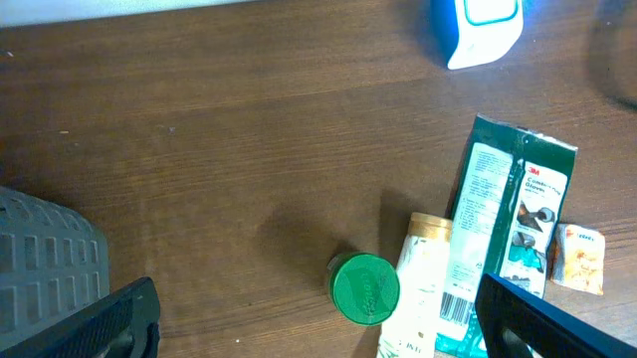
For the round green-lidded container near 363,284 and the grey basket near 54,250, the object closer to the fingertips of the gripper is the round green-lidded container.
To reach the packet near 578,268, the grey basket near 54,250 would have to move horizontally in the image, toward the right.
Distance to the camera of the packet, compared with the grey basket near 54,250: farther.
